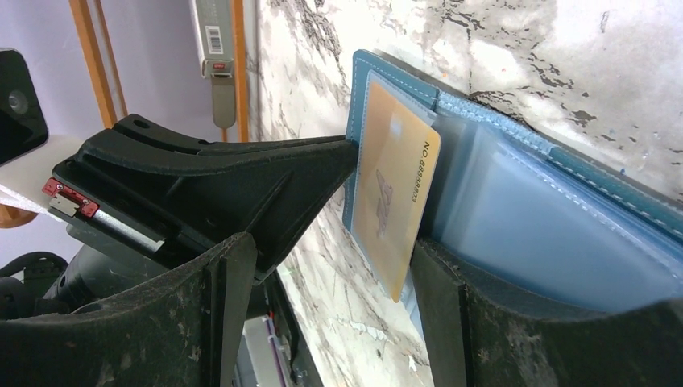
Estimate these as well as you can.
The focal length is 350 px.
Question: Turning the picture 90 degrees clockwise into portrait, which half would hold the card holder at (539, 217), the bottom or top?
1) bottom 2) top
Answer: 1

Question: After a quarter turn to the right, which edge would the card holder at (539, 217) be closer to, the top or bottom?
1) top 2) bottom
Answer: 2

